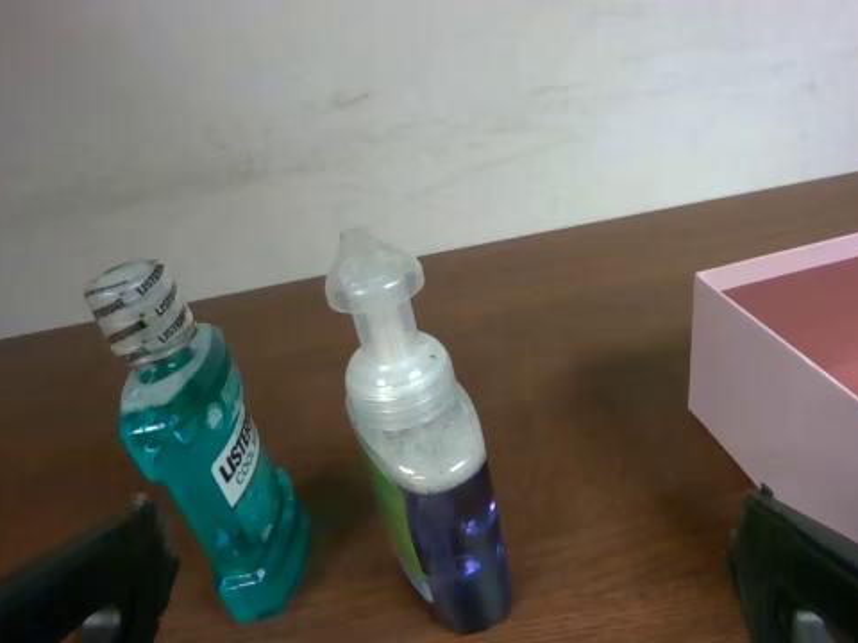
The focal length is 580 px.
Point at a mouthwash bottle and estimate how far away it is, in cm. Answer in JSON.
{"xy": [190, 434], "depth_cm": 23.0}
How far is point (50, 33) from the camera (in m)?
0.503
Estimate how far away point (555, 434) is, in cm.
36.2
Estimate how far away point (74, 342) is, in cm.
60.5
